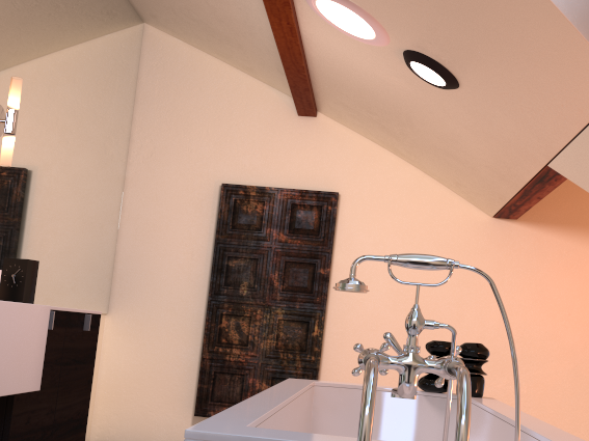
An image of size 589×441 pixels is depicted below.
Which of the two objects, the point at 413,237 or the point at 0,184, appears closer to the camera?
the point at 0,184

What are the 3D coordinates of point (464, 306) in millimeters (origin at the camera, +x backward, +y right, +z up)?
(-4933, 916, -464)

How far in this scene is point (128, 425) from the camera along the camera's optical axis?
500 centimetres

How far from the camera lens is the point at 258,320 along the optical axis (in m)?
4.95

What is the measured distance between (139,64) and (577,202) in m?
2.54

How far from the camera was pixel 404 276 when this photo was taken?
498 cm

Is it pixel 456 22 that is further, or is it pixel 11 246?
pixel 11 246

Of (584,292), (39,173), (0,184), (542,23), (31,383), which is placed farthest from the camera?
(584,292)

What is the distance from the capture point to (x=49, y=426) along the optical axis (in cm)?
320

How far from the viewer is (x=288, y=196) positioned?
16.5 ft

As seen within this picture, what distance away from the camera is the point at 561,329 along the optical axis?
488cm

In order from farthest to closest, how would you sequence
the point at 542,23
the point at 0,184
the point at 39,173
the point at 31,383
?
1. the point at 39,173
2. the point at 0,184
3. the point at 31,383
4. the point at 542,23

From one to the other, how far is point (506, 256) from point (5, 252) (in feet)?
8.68

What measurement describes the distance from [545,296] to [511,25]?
8.60 ft

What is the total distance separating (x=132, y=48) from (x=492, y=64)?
2709 mm

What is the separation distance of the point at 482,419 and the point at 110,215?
2629mm

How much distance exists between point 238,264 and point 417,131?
4.21ft

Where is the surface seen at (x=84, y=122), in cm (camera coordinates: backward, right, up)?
(-442, -100, 46)

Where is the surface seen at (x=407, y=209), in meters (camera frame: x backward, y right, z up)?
(-5.04, 0.62, 0.06)

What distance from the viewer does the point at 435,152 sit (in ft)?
14.6

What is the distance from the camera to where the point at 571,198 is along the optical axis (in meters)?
4.98

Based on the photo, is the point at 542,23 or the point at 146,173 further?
the point at 146,173

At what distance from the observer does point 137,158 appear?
5204 mm
